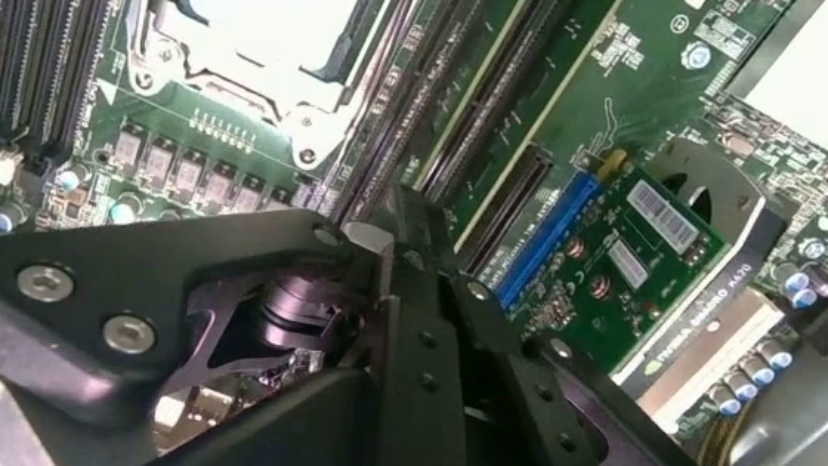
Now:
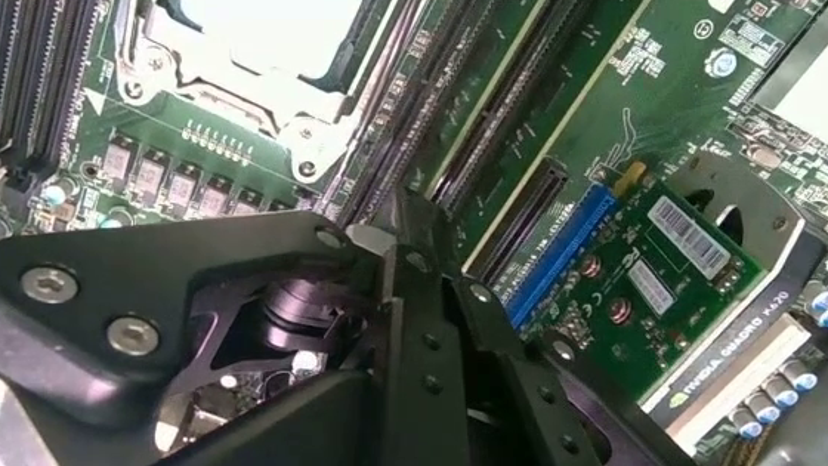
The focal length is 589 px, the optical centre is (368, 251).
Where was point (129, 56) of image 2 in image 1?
[140, 49]
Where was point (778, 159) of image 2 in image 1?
[752, 146]
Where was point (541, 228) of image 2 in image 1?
[529, 213]
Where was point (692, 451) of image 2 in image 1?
[675, 429]
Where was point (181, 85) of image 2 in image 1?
[188, 75]
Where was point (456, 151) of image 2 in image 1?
[447, 139]
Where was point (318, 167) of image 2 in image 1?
[318, 155]
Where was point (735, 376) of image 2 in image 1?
[712, 353]
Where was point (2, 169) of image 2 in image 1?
[19, 155]
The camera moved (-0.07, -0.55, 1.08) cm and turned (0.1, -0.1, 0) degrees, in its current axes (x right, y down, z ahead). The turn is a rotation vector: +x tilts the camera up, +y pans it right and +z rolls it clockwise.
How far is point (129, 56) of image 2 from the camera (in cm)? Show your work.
Match in image 1: (140, 49)
Lens distortion: small
Corrected for the turn = (140, 49) rotated by (-0.1, 0.1, 0) degrees = (141, 50)
Parallax in x = 141 - 129 = 12 px
Pixels from centre = 141 - 368 = -227 px
Depth = (focal length · move right - pixels from centre · move ahead) / parallax = (589 · (-0.07) - (-227) · 1.08) / 12 = (-41.23 - (-245.16)) / 12 = 203.93 / 12 = 17.0 cm
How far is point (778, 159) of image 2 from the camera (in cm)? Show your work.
Match in image 1: (752, 146)
Lens distortion: small
Corrected for the turn = (752, 146) rotated by (-0.1, 0.1, 0) degrees = (753, 147)
Parallax in x = 753 - 778 = -25 px
Pixels from centre = 753 - 368 = 385 px
Depth = (focal length · move right - pixels from centre · move ahead) / parallax = (589 · (-0.07) - 385 · 1.08) / (-25) = (-41.23 - 415.8) / (-25) = -457.03 / (-25) = 18.3 cm
